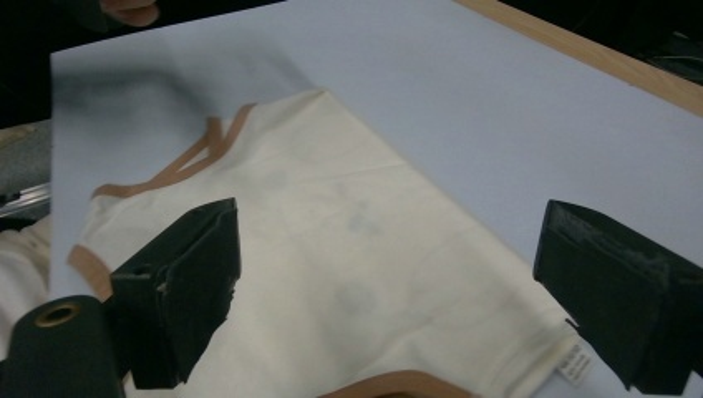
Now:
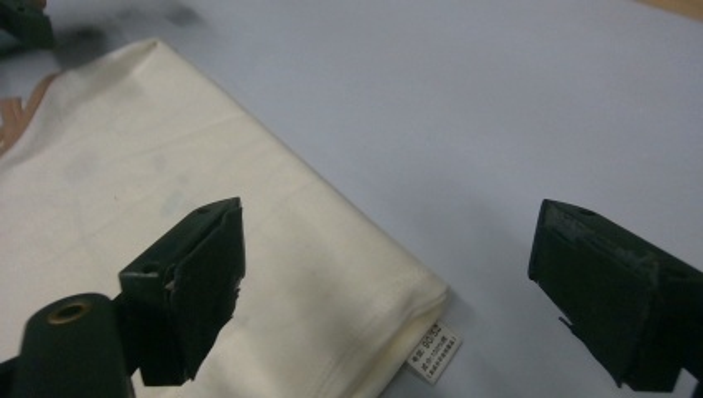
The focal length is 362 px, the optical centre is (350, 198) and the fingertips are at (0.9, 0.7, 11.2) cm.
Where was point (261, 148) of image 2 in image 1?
[426, 192]
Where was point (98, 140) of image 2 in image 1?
[286, 161]
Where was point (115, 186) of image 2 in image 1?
[307, 201]
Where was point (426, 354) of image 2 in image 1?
[571, 364]
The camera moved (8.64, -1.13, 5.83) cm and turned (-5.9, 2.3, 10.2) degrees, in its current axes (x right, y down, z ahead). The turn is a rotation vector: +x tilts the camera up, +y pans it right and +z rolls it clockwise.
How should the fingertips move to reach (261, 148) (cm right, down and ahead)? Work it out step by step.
Same point in image 1: (426, 192)
Lens distortion: small
Without the rotation = (426, 192) rotated by (5.9, -2.3, -10.2) degrees = (406, 143)
Shift in x = 406 − 261 = 145 px
Pixels from centre = 406 − 350 = 56 px
Depth = (focal length × move right − pixels from centre × move ahead) ÷ shift = (362 × 8.64 − 56 × 5.83) ÷ 145 = (3127.68 − 326.48) ÷ 145 = 2801.2 ÷ 145 = 19.3 cm
Right of the camera = (x − centre x) × depth ÷ focal length = (261 − 350) × 19.3 ÷ 362 = -4.7 cm
Down from the camera = (y − centre y) × depth ÷ focal length = (148 − 198) × 19.3 ÷ 362 = -2.7 cm
From the fingertips = (right, down, depth) − fingertips = (-4.7, -2.7, 19.3) − (0.9, 0.7, 11.2) = (-5.6, -3.4, 8.1) cm
If I closed now, would that point be between the fingertips? no
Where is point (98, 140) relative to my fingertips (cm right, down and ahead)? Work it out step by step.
Same point in image 1: (286, 161)
Lens distortion: small
Without the rotation = (286, 161) rotated by (5.9, -2.3, -10.2) degrees = (261, 136)
Shift in x = 261 − 98 = 163 px
Pixels from centre = 261 − 350 = -89 px
Depth = (focal length × move right − pixels from centre × move ahead) ÷ shift = (362 × 8.64 − (-89) × 5.83) ÷ 163 = (3127.68 − (-518.87)) ÷ 163 = 3646.55 ÷ 163 = 22.4 cm
Right of the camera ≈ -15.8 cm
Down from the camera ≈ -3.7 cm
From the fingertips = (right, down, depth) − fingertips = (-15.8, -3.7, 22.4) − (0.9, 0.7, 11.2) = (-16.7, -4.4, 11.2) cm
If I closed now, would that point be between the fingertips? no
